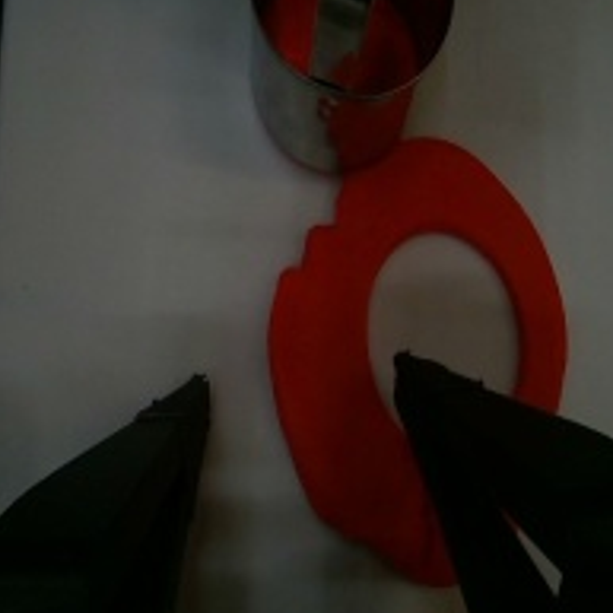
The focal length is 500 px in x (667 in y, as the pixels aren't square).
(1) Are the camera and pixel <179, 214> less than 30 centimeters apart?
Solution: yes
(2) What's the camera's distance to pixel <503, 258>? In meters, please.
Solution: 0.161
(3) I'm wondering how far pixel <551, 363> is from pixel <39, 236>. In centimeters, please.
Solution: 16.1
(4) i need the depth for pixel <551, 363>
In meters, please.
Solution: 0.157
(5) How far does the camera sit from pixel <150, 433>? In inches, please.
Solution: 4.1
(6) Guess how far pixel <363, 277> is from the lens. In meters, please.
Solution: 0.153
